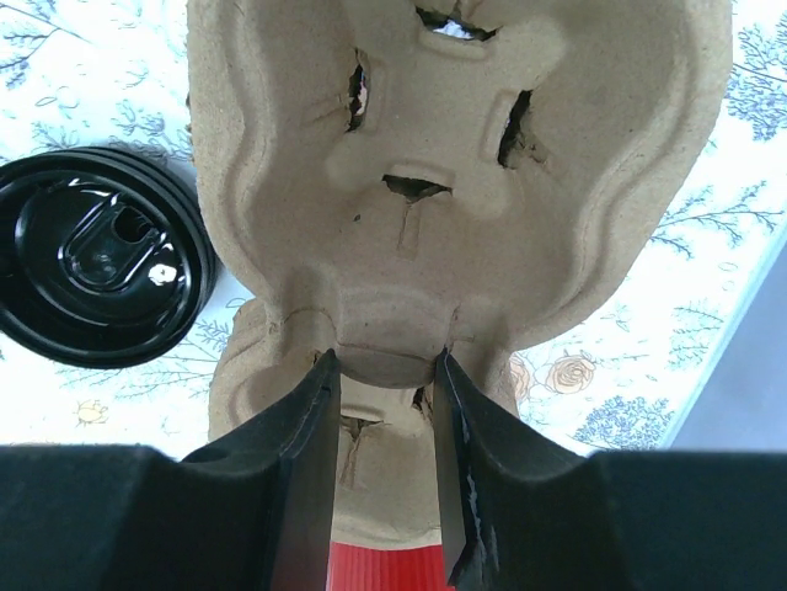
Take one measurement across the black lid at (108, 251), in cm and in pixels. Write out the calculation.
Actual size ~ 9.1 cm
Edges: (108, 148), (108, 367)
Size in the image = 367 - 148 = 219 px
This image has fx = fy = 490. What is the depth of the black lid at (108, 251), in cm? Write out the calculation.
Depth = focal length * actual size / size in the image = 490 * 9.1 / 219 = 20.4 cm
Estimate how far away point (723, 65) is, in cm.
9.0
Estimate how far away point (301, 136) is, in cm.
11.9
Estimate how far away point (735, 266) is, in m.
0.250
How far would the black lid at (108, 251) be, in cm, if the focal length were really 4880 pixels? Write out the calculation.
Depth = focal length * actual size / size in the image = 4880 * 9.1 / 219 = 202.8 cm
